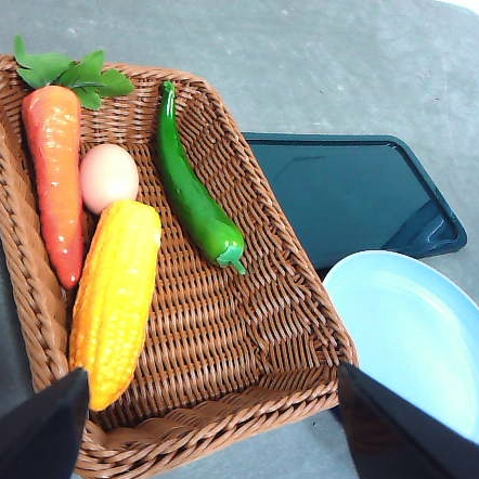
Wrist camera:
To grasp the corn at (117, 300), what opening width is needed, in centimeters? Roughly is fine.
Around 4 cm, I'd say.
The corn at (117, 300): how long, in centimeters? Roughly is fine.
It measures roughly 14 cm.
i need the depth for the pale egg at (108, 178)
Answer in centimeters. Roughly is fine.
About 35 cm from the camera.
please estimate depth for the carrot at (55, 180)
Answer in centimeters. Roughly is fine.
Close to 33 cm.
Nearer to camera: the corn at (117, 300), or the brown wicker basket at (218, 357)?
The corn, by the look of it.
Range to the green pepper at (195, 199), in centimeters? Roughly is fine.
It's about 39 cm away.
